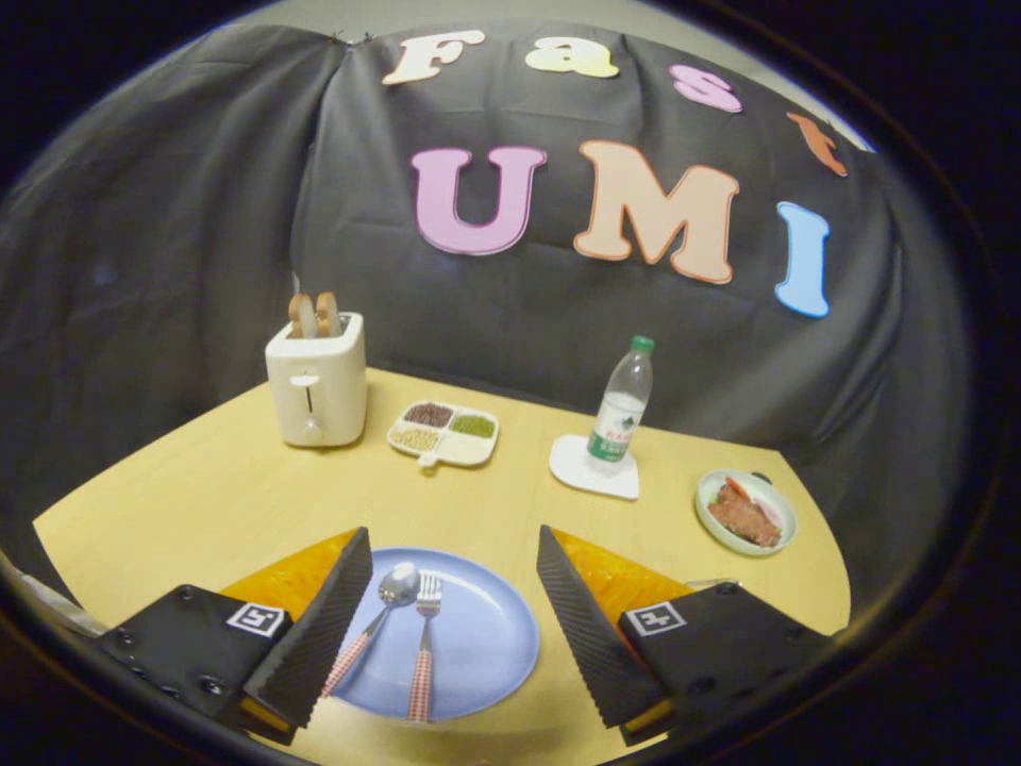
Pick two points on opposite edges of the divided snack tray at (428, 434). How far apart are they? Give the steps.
Actual span ≈ 15.8 cm
Edges: (392, 426), (493, 446)
Span in pixels = √((493 - 392)² + (446 - 426)²) = 103 px
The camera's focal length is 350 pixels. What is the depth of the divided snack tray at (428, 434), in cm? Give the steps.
Distance from the camera = focal length × actual span / span in pixels = 350 × 15.8 / 103 = 53.7 cm
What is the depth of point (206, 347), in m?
0.690
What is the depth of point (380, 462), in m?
0.465
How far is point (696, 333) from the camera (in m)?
0.593
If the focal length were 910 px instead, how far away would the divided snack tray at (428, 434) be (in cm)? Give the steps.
Distance from the camera = focal length × actual span / span in pixels = 910 × 15.8 / 103 = 139.6 cm
